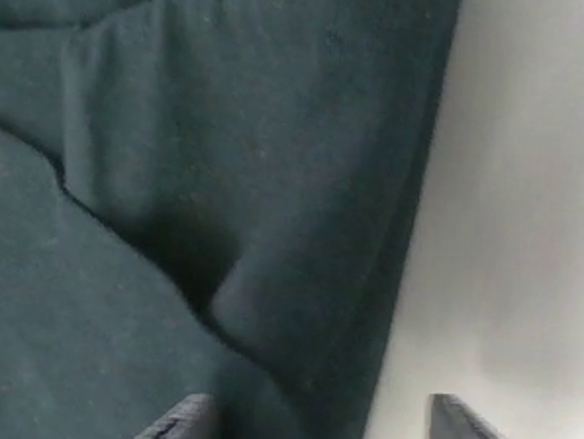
(1) I'm wondering how far the black t-shirt seen at (8, 222) is from the spot at (42, 236). In inches, please.
Solution: roughly 0.4 inches
(2) How far away from the viewer does the spot at (296, 271) sit in inches?
Solution: roughly 5.8 inches
(3) If I'm looking through this camera, how far away is the black t-shirt seen at (8, 222) in inches?
Solution: roughly 7.1 inches
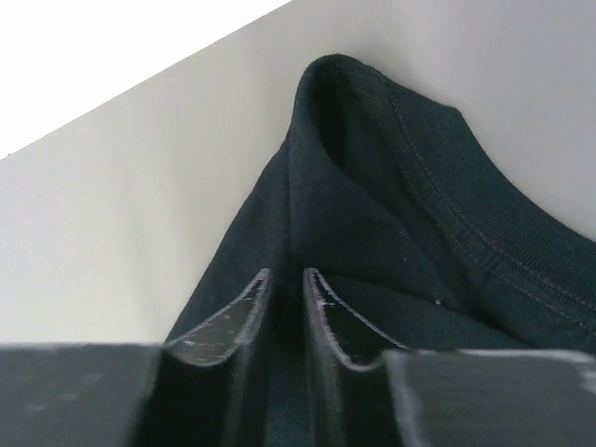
(4) I'm wondering how far the collar seen at (447, 186) is from the spot at (112, 60). In inches, please.
Solution: roughly 7.1 inches
(5) How far away from the viewer does the collar seen at (447, 186) sit in inches?
Solution: roughly 5.0 inches
(6) If I'm looking through this camera, how far away is the spot at (132, 334) in inches?
Solution: roughly 7.7 inches
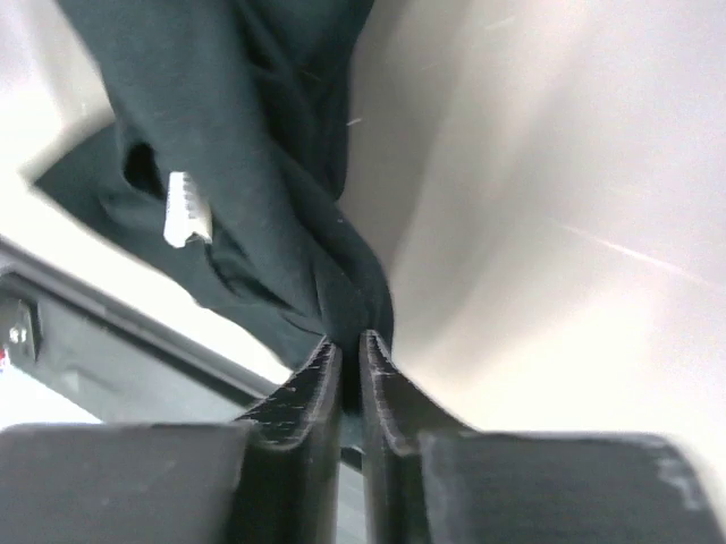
(7) I'm wondering how far the spot at (83, 338) is from the spot at (577, 411). In inches, please.
Solution: roughly 16.2 inches
(8) How far away from the viewer does the spot at (577, 411) sit in inches?
Solution: roughly 10.4 inches
(9) If I'm looking through this camera, how far away is the spot at (720, 104) in inches?
Solution: roughly 7.2 inches
